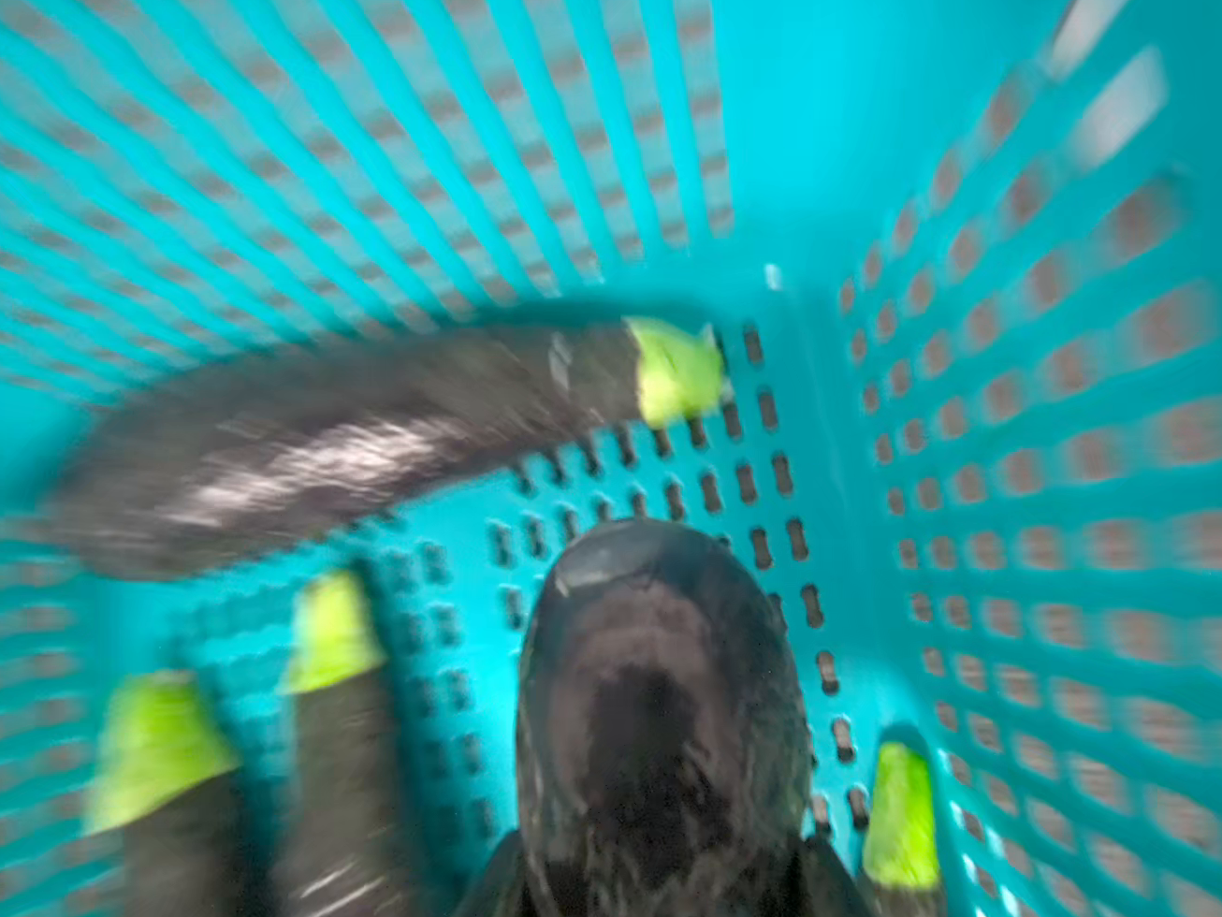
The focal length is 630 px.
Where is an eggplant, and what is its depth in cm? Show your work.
Pixel: (270, 447)
Edges: (49, 512), (685, 335)
Size in the image = √((685 - 49)² + (512 - 335)²) = 660 px
Real size ≈ 13.9 cm
Depth = focal length · real size / size in the image = 630 · 13.9 / 660 = 13.3 cm
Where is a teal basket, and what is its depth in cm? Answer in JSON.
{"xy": [1138, 467], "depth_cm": 7.2}
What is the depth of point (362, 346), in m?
0.14
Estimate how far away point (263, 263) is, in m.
0.12
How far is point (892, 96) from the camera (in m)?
0.10
